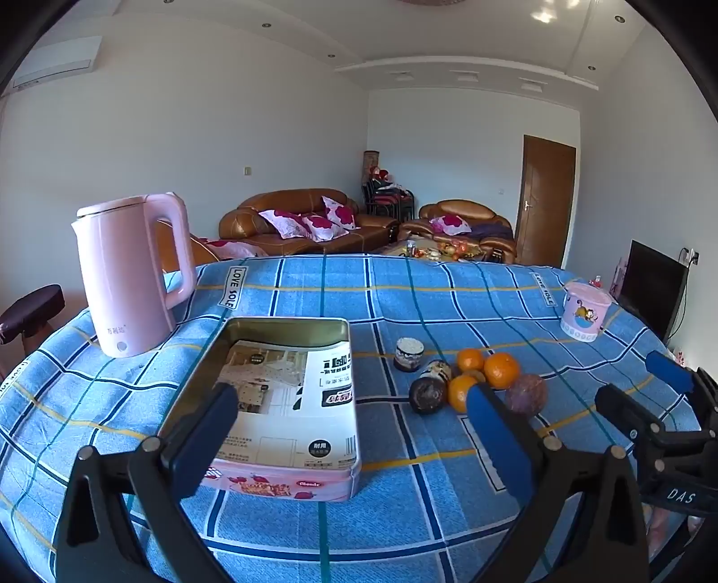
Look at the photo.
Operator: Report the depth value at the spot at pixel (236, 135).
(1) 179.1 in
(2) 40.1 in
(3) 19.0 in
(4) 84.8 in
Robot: (4) 84.8 in
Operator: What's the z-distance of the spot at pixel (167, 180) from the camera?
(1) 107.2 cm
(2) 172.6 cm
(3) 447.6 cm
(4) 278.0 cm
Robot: (2) 172.6 cm
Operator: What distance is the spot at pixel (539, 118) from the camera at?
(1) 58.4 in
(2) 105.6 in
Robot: (2) 105.6 in
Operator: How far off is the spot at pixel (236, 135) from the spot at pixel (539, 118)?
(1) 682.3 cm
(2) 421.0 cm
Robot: (2) 421.0 cm
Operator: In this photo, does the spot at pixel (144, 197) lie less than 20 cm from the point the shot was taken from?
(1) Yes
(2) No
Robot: (2) No
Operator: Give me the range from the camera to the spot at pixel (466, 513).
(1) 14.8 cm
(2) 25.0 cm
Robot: (1) 14.8 cm
